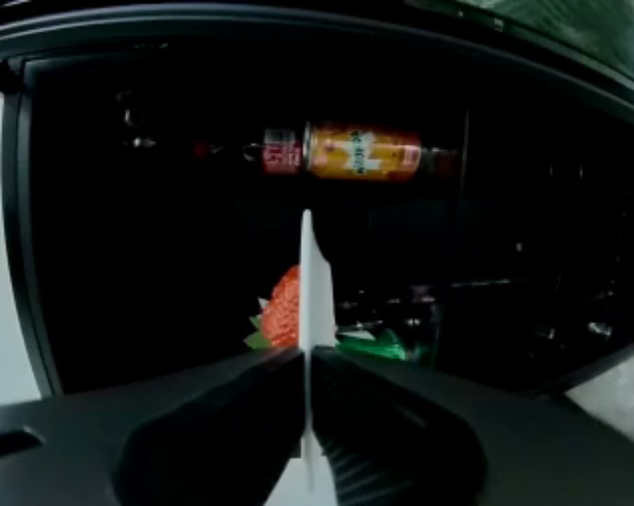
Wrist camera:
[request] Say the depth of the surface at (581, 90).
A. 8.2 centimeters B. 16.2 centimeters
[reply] B
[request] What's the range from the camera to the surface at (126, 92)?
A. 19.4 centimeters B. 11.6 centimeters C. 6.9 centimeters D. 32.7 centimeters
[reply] A
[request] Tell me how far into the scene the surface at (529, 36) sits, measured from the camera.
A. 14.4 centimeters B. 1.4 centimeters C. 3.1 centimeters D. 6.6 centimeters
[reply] A
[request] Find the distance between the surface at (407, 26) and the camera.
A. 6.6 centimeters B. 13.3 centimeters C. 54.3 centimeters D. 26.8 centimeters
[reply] B
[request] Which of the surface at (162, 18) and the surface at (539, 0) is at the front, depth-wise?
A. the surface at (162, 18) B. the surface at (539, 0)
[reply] A
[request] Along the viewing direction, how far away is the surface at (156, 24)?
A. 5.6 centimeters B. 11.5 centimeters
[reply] B
